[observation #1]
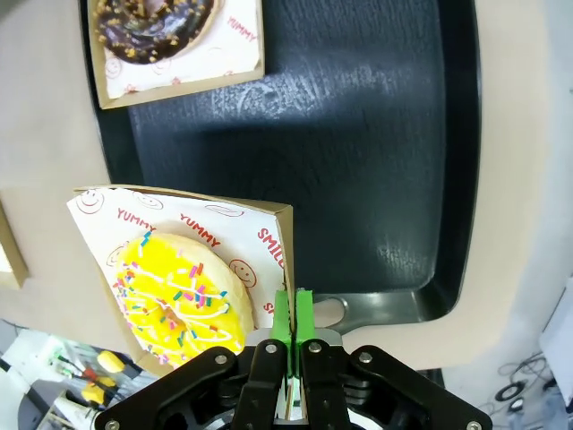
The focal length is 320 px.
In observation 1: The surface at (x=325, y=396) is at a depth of 83 millimetres.
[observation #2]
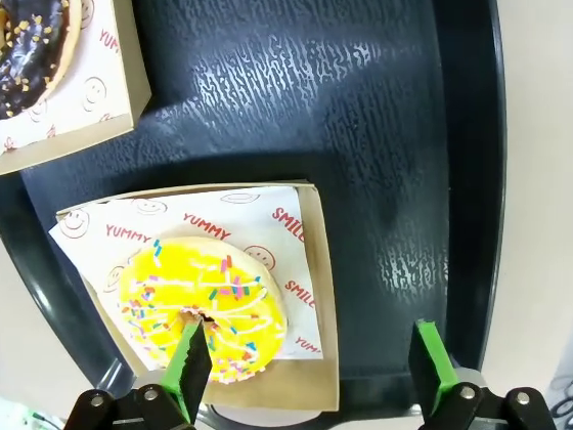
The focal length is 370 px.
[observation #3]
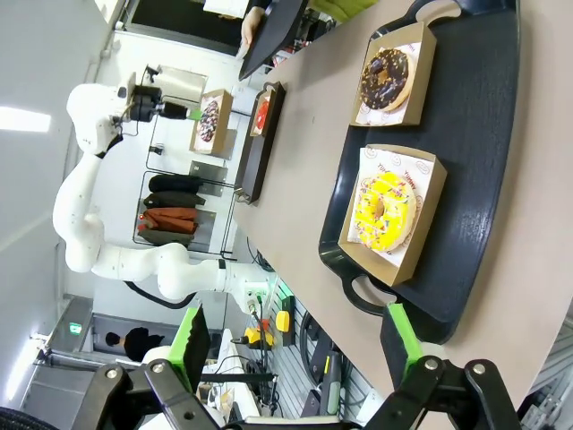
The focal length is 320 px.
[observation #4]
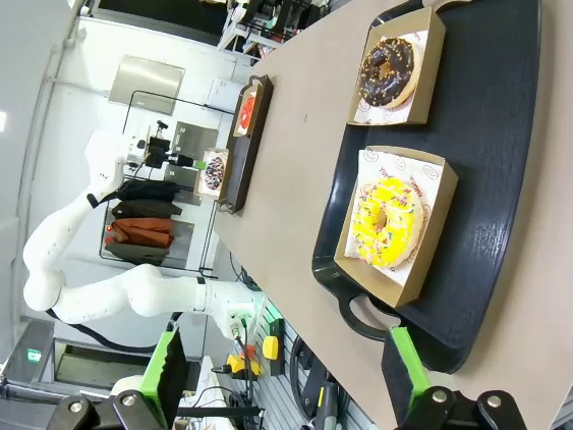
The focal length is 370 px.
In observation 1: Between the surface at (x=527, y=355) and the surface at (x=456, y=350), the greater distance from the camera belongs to the surface at (x=527, y=355).
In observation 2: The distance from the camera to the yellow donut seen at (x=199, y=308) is 174 millimetres.
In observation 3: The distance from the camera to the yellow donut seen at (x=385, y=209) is 362 millimetres.
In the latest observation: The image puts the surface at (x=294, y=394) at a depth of 806 millimetres.
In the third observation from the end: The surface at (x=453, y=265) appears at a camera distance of 186 millimetres.
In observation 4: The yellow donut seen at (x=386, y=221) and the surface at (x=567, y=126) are 202 millimetres apart.
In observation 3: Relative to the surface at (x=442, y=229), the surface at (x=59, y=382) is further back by 2302 millimetres.
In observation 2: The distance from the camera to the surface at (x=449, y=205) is 171 millimetres.
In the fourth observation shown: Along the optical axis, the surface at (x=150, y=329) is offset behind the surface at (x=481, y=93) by 4070 millimetres.
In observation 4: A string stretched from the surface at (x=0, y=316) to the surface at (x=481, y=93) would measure 4391 millimetres.
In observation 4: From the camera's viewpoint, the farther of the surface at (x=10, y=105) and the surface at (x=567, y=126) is the surface at (x=10, y=105).
